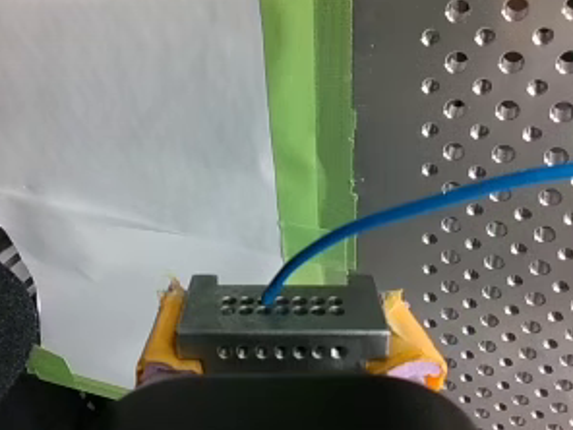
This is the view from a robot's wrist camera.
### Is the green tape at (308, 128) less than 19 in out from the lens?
Yep.

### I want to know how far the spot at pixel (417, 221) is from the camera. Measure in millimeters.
289 mm.

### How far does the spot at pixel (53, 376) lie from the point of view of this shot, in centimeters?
55.8 cm.

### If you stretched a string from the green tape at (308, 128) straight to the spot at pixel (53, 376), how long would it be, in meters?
0.416 m.

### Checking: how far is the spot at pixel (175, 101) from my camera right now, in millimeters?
306 mm.

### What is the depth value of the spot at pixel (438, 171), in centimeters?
26.8 cm.

